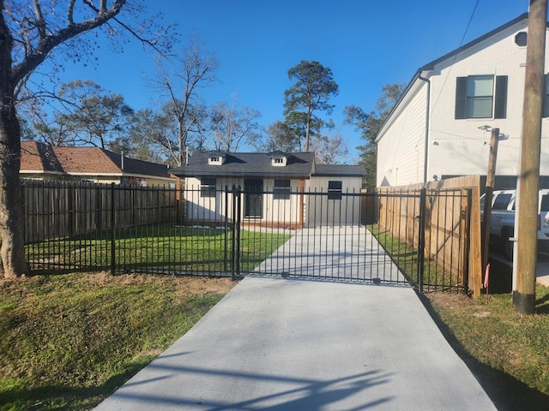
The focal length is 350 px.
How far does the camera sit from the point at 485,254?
5.65 metres

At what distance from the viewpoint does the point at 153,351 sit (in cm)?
368

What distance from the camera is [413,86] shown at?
41.6ft

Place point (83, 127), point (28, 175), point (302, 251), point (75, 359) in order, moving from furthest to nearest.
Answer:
point (28, 175) → point (83, 127) → point (302, 251) → point (75, 359)

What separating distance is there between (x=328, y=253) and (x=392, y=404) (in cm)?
634

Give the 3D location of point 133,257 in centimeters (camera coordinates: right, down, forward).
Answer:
(-340, 125, 838)

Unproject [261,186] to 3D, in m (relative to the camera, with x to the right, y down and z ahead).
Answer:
(-0.64, -0.93, 16.75)

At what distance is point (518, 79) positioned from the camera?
434 inches

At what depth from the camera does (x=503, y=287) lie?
6086 mm

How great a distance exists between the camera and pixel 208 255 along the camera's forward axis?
8.58 m

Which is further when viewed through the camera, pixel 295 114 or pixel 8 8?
pixel 295 114

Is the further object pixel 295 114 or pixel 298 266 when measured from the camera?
pixel 295 114

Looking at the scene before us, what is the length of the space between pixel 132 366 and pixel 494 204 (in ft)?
32.8

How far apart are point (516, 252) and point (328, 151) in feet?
111

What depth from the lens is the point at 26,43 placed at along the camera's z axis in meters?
6.00

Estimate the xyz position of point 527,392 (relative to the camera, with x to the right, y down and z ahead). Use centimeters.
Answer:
(223, 165, 305)

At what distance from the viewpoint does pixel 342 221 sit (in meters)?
20.0

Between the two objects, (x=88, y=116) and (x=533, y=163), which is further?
(x=88, y=116)

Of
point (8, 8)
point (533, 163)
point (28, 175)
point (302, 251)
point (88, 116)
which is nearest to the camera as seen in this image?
point (533, 163)

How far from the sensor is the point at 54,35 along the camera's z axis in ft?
20.5

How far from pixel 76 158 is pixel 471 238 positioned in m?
22.8

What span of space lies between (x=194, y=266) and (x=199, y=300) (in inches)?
82.7

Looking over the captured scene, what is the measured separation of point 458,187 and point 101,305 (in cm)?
646
